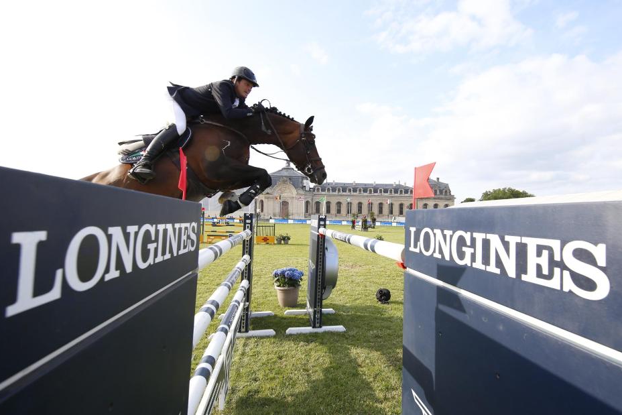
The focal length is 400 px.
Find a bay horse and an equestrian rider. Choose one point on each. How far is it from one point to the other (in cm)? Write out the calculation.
Bay horse: at (226, 157), depth ~ 338.9 cm
Equestrian rider: at (196, 106), depth ~ 338.5 cm
Offset in the image plane ~ 50.0 cm
Depth offset = 338.9 - 338.5 = 0.4 cm
Total distance = sqrt(offset in the image plane**2 + depth offset**2) = sqrt(50.0**2 + 0.4**2) = 50.0 cm
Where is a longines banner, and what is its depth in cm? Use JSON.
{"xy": [572, 267], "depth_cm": 140.9}
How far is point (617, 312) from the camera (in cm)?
130.9
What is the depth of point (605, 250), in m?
1.334
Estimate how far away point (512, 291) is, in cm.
158.4
